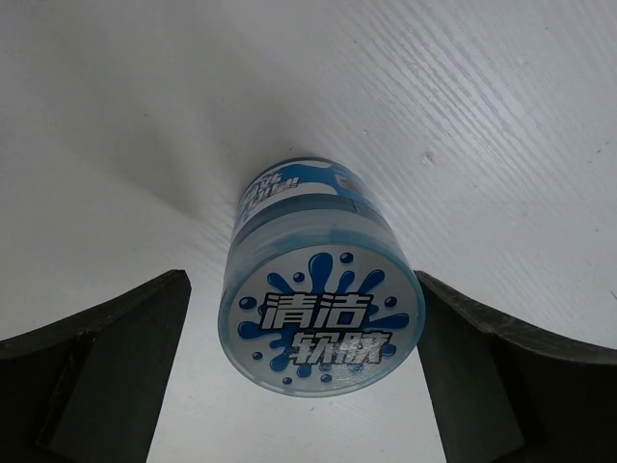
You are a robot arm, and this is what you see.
What's farther from the viewpoint: the spot at (458, 260) or the round blue-grey patterned roll seen at (321, 318)? spot at (458, 260)
What's the depth of the spot at (504, 76) in this frame in cm? Just the number. 15.2
which one is more distant the spot at (399, 384) or the spot at (171, 357) spot at (399, 384)
How far is the spot at (430, 81) from where the picture was taken in cm? Just the number. 15.1
Tell me if the spot at (229, 51) is nearer to the camera than 5.7 centimeters. (yes/no) No
Using depth, how far is the round blue-grey patterned roll seen at (321, 318) from the spot at (171, 357) in cm? Just the number. 6.1
